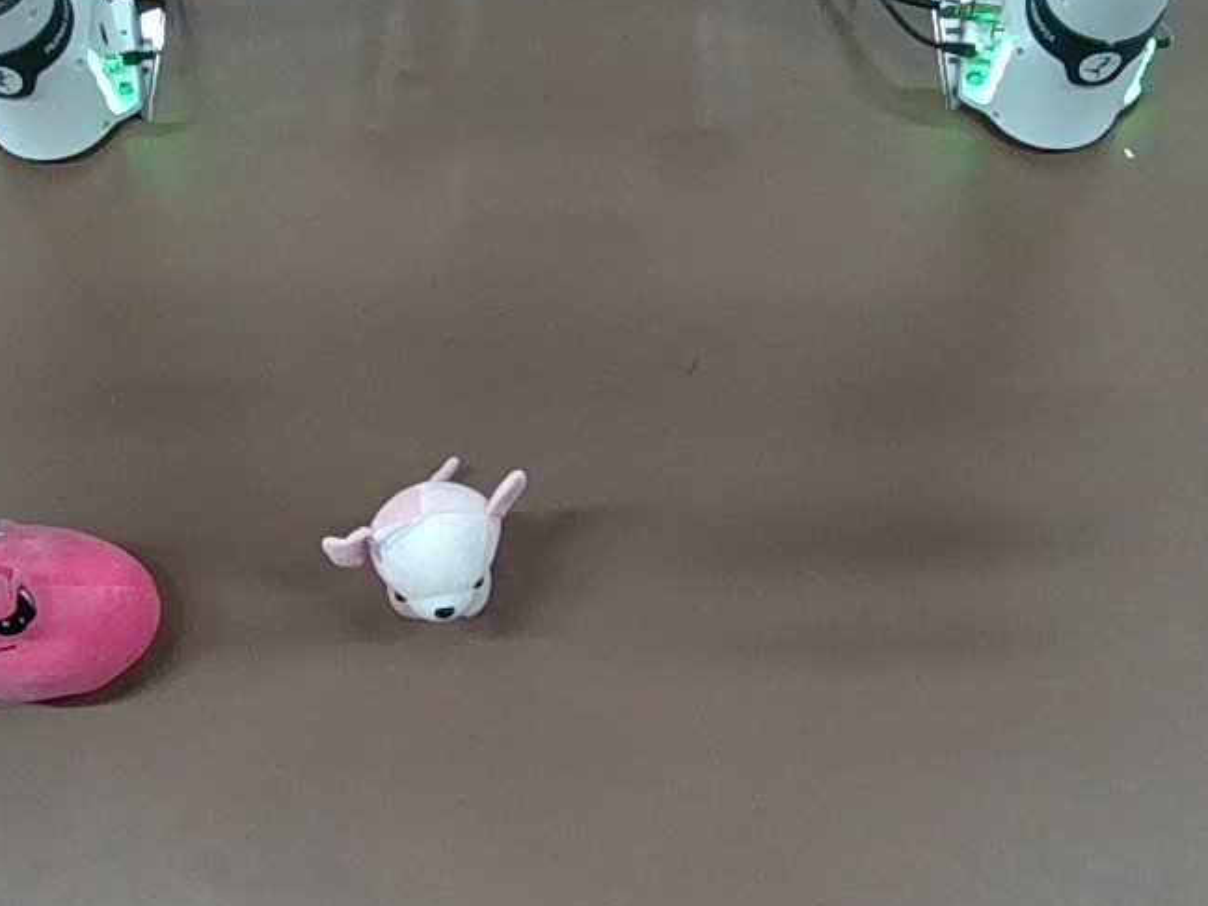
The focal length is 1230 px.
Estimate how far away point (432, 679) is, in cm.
109.0
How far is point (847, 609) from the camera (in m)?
1.105
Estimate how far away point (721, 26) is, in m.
1.332
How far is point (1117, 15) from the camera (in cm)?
112.3
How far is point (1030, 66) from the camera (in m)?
1.225
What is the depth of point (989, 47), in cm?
127.5
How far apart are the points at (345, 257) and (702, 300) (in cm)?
36.3
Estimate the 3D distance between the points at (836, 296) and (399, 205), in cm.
45.4
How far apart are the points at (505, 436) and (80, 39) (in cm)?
57.6
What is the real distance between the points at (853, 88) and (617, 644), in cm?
66.8
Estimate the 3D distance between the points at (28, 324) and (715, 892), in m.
0.854
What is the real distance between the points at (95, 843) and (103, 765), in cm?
6.6
